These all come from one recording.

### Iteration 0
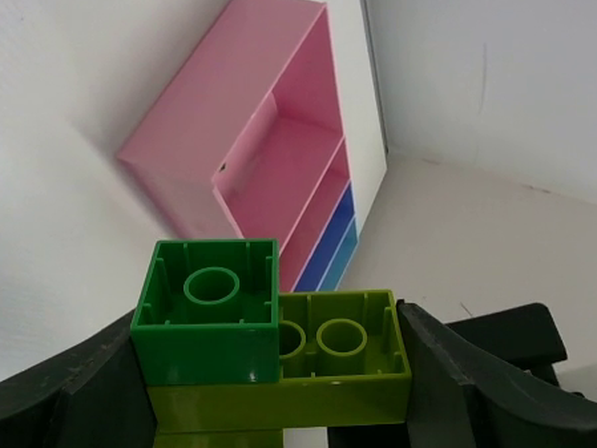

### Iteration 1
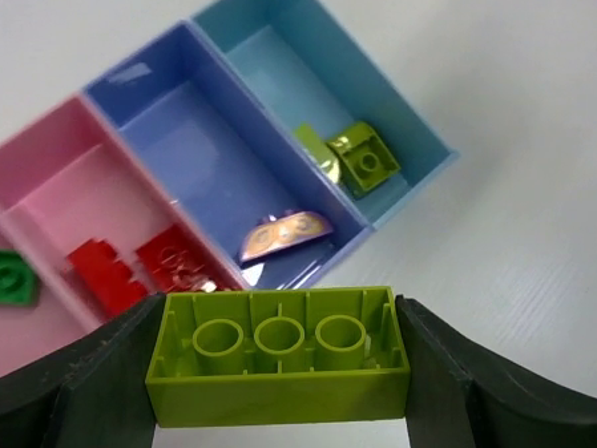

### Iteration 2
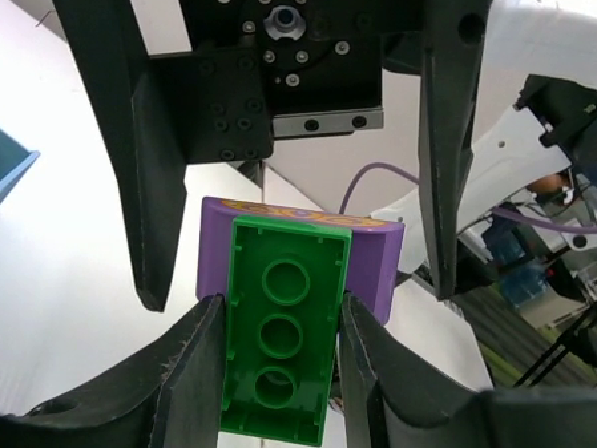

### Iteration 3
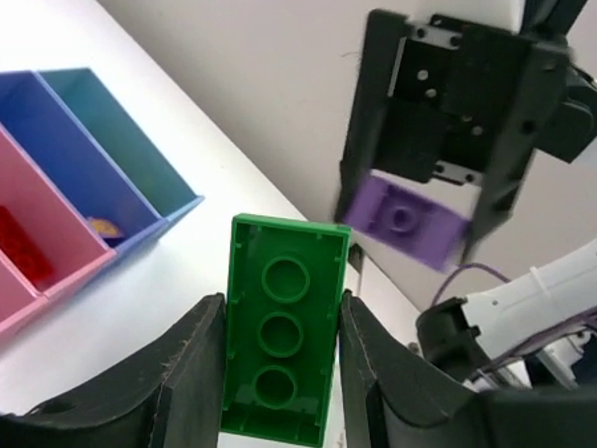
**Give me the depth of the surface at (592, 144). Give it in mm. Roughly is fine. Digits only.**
410

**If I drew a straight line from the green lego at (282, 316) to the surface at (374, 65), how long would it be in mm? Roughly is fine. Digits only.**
203

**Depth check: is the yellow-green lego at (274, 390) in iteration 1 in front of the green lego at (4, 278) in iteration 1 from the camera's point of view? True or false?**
true

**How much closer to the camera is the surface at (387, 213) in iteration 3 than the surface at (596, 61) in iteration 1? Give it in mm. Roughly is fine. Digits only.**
153

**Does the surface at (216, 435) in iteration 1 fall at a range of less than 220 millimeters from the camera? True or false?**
false

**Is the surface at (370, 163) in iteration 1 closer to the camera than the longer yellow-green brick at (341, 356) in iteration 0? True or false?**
false

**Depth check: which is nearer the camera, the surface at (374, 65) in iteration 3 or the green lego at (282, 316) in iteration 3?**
green lego at (282, 316) in iteration 3

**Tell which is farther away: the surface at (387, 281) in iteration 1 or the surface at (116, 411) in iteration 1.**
surface at (387, 281) in iteration 1

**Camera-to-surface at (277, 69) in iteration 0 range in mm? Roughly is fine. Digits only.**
341

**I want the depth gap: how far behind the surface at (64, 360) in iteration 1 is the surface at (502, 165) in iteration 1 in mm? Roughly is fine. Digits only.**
302

